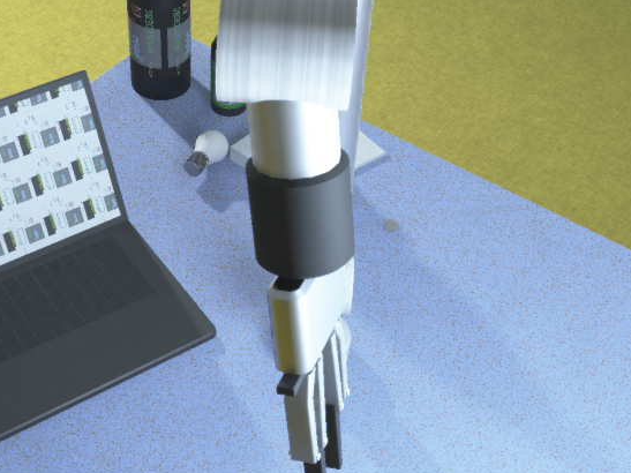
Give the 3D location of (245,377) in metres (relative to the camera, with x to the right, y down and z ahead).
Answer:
(-0.081, 0.162, 1.325)

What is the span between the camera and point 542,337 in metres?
1.399

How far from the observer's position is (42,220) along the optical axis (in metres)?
1.408

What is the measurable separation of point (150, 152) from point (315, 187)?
96.9 centimetres

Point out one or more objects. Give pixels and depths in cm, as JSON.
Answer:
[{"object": "bulb", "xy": [207, 152], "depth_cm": 154.0}, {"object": "laptop", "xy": [8, 263], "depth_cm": 139.8}]

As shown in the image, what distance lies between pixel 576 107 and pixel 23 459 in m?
1.960

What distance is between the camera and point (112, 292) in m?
1.384

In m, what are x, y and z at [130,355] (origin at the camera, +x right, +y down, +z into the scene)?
(-0.212, 0.137, 1.320)

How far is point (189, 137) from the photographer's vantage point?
1.610 metres

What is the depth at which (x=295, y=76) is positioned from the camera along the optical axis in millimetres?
607

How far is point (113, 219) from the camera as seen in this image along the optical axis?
4.796 ft

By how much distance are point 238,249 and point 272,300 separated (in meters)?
0.799

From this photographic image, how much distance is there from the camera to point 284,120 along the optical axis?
2.059ft

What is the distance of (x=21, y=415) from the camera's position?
1.252 m
